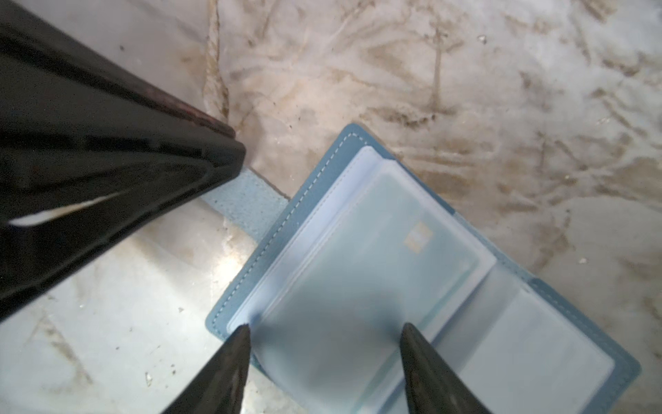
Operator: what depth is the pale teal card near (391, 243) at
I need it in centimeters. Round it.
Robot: 9 cm.
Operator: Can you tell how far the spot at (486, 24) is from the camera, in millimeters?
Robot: 100 mm.
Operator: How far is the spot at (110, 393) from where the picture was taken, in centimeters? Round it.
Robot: 10 cm.
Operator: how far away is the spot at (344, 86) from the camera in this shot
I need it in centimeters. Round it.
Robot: 10 cm.
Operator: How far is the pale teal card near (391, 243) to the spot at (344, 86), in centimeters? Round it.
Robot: 7 cm.
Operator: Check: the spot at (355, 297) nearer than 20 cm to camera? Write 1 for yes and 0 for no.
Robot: 1
